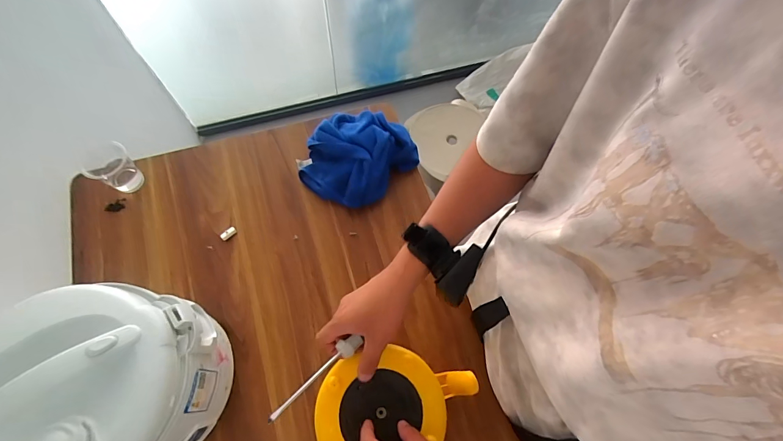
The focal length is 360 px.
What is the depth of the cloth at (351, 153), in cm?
66.1
